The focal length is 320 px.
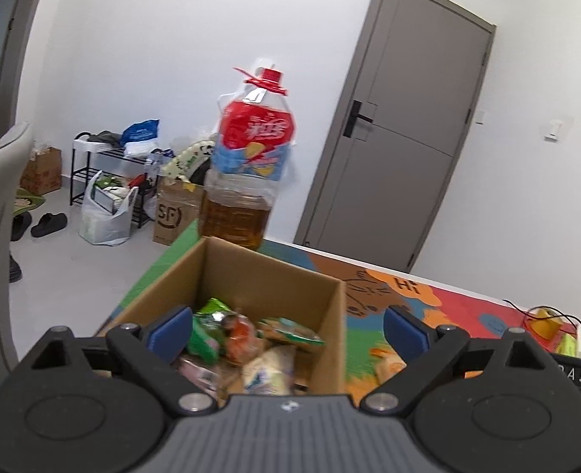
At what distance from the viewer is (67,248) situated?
56.82 inches

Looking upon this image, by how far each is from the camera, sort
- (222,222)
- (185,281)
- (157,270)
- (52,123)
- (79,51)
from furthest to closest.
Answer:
(52,123)
(79,51)
(222,222)
(157,270)
(185,281)

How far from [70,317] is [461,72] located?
252.3cm

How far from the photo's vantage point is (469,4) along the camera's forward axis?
1.431 m

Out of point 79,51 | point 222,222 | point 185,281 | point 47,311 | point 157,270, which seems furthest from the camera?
point 79,51

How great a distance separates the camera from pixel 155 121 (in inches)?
70.80

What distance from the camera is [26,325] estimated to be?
36.24 inches

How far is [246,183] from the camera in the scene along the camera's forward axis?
1.486 feet

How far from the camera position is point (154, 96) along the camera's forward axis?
69.62 inches

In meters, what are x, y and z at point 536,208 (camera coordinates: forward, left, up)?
(1.067, -1.061, 0.119)

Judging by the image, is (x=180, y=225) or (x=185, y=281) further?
(x=180, y=225)

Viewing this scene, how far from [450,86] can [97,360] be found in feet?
7.112

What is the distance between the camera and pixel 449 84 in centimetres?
167.4

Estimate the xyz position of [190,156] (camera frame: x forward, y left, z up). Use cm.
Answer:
(156.5, 52.0, 41.3)

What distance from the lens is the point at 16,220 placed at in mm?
1382

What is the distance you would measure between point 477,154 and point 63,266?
7.812ft

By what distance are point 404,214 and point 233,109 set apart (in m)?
1.818

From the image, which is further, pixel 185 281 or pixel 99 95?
pixel 99 95

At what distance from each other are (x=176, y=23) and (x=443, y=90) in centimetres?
174.2

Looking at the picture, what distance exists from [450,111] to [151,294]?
207.3cm

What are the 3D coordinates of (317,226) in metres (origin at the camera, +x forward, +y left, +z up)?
(2.083, -0.173, 0.064)

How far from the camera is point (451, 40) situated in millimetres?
1554
